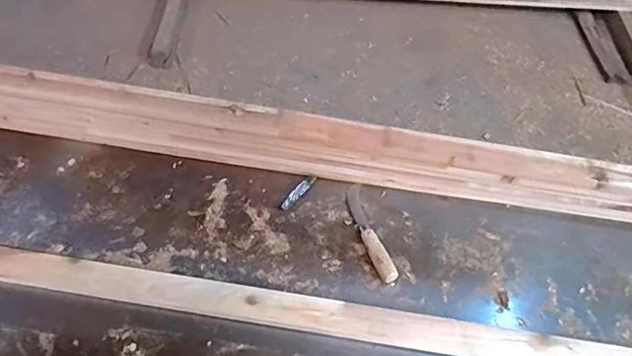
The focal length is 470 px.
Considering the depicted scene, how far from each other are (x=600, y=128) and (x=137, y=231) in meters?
1.97

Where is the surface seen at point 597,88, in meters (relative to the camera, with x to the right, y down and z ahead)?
(1.266, -0.403, 2.113)

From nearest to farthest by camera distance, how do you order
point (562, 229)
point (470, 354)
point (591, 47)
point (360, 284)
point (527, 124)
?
point (470, 354) → point (360, 284) → point (562, 229) → point (527, 124) → point (591, 47)

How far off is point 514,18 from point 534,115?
25.44 inches

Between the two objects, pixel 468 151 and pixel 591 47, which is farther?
pixel 591 47

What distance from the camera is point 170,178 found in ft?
2.55

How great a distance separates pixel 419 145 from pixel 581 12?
223.0cm

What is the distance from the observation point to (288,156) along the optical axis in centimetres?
75.7

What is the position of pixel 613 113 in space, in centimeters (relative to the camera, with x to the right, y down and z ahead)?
(129.0, -28.1, 203.4)

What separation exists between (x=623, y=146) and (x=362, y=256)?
172.7cm

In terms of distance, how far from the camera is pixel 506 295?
696mm

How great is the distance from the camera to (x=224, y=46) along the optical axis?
2.09 meters

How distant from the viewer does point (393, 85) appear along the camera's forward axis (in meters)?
2.03

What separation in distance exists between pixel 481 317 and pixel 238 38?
1.79 meters

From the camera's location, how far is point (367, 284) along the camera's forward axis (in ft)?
2.28

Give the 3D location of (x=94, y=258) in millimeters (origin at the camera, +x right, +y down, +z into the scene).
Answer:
(-321, 117, 681)

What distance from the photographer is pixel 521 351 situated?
0.63 metres

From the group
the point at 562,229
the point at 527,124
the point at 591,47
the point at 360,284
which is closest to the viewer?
the point at 360,284

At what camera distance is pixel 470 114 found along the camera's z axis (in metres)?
1.98

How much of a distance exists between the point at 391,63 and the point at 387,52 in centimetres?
8.2

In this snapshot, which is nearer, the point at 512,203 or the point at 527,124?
the point at 512,203

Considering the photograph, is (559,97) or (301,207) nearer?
(301,207)

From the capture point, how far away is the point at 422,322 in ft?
2.10
